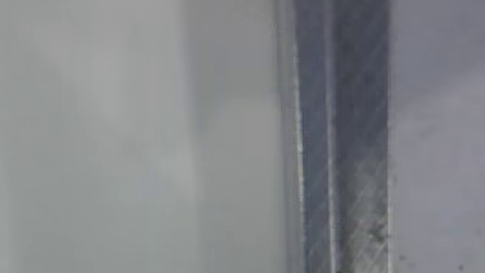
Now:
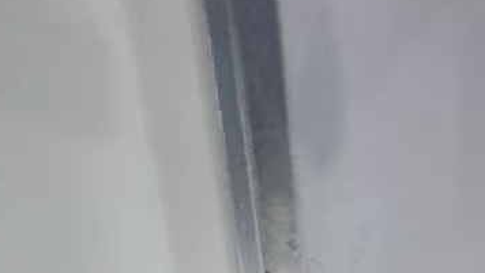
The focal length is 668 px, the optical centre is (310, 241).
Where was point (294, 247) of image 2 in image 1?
[380, 238]
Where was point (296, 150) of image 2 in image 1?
[397, 94]
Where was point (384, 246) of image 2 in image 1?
out of view
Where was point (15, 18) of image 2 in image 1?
out of view
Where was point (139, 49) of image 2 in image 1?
out of view
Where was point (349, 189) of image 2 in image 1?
[465, 159]
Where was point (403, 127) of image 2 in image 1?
out of view
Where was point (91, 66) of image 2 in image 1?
out of view
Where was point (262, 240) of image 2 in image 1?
[335, 224]
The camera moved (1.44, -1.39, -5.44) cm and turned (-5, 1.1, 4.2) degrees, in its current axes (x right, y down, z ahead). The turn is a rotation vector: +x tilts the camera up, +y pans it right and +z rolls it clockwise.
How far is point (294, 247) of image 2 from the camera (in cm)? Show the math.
Same point in image 1: (380, 238)
Lens distortion: small
Without the rotation = (380, 238) rotated by (5, -1.1, -4.2) degrees = (365, 175)
Shift in y = 175 − 247 = -72 px
Pixels from centre = 175 − 241 = -66 px
Depth = (focal length × move down − pixels from centre × move ahead) ÷ shift = (668 × (-1.39) − (-66) × (-5.44)) ÷ (-72) = (-928.52 − 359.04) ÷ (-72) = -1287.56 ÷ (-72) = 17.9 cm
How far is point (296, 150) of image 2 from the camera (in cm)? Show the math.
Same point in image 1: (397, 94)
Lens distortion: small
Without the rotation = (397, 94) rotated by (5, -1.1, -4.2) degrees = (373, 26)
Shift in y = 26 − 150 = -124 px
Pixels from centre = 26 − 241 = -215 px
Depth = (focal length × move down − pixels from centre × move ahead) ÷ shift = (668 × (-1.39) − (-215) × (-5.44)) ÷ (-124) = (-928.52 − 1169.6) ÷ (-124) = -2098.12 ÷ (-124) = 16.9 cm
